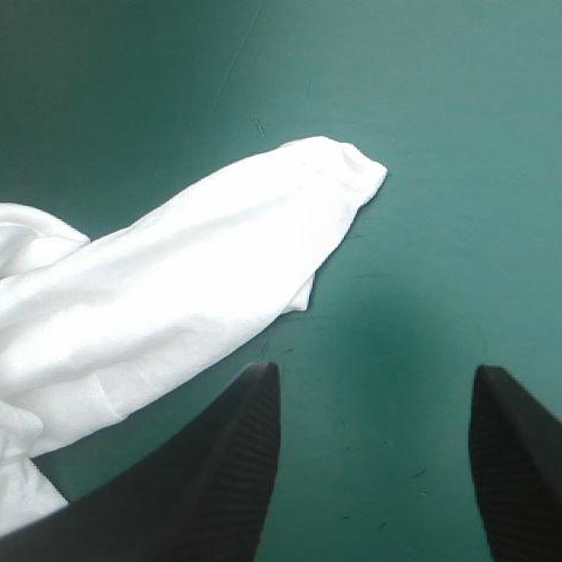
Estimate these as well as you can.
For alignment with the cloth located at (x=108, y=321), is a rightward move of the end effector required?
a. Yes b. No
b
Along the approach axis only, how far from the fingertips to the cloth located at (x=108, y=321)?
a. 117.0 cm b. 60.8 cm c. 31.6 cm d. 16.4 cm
d
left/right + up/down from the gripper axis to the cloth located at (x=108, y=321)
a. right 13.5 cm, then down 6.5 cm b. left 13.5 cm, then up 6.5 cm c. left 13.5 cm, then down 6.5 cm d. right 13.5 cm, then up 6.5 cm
c
